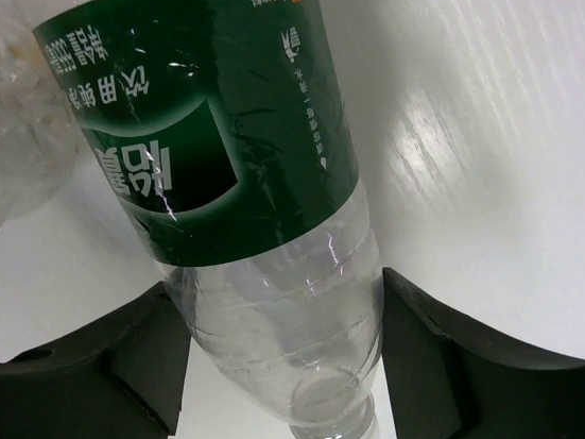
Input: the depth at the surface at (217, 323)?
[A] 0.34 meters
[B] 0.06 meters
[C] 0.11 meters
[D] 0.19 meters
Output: [C]
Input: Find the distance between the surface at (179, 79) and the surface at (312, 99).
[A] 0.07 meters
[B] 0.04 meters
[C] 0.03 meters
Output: [C]
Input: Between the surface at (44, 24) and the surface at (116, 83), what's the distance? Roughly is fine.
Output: 0.02 meters
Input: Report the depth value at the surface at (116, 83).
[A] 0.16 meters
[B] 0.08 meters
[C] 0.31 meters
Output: [B]
